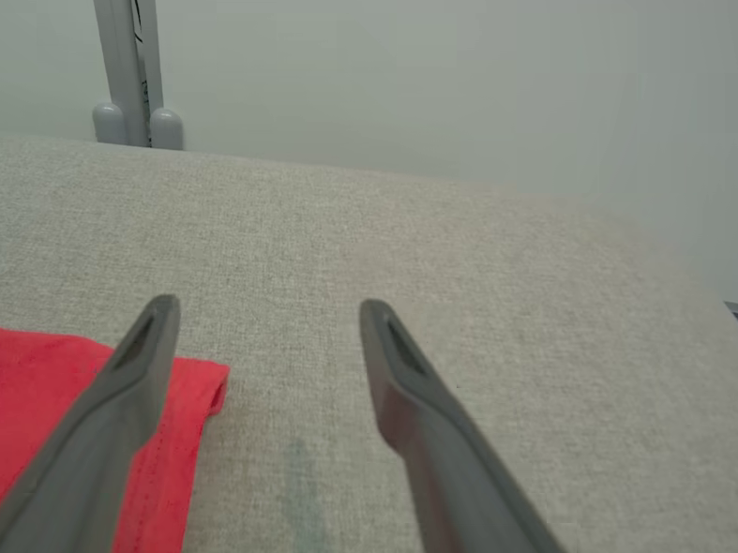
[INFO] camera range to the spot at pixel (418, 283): 23 cm
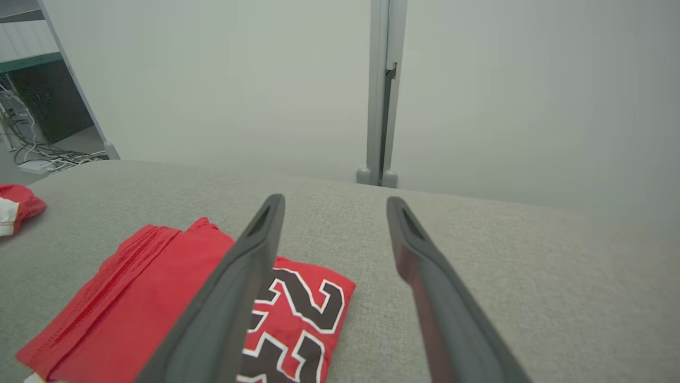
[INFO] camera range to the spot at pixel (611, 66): 43 cm
